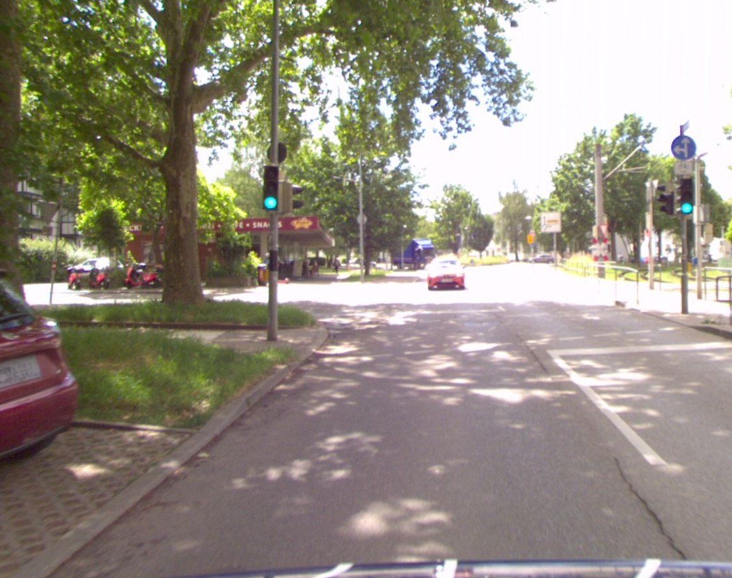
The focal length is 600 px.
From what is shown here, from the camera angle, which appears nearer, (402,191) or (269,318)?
(269,318)

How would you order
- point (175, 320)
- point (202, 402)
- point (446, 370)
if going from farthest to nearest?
point (175, 320) → point (446, 370) → point (202, 402)

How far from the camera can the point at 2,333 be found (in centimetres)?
445

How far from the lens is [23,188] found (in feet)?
23.9

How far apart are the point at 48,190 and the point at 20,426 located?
12.1 feet

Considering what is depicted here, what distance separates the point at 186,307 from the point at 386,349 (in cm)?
507

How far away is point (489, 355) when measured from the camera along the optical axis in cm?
1019

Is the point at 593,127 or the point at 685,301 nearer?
the point at 685,301

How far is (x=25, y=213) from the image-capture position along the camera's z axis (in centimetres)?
651

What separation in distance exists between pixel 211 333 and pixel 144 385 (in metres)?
5.97

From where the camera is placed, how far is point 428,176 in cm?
4349

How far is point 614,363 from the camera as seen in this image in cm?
861

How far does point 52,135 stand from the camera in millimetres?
10286

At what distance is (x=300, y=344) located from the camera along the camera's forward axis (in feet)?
39.1

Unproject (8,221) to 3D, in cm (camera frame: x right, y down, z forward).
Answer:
(-364, -73, 688)

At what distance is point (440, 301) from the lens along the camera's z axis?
825 inches

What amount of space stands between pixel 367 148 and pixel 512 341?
12.5m

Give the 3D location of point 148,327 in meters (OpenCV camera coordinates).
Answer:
(-4.22, 0.74, 12.88)

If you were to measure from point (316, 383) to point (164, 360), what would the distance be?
196cm

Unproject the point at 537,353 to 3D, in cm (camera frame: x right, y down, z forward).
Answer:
(299, 110, 988)

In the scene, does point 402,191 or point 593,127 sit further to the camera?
point 593,127

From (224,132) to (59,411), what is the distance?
21519mm

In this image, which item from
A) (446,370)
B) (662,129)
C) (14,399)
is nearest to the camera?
(14,399)
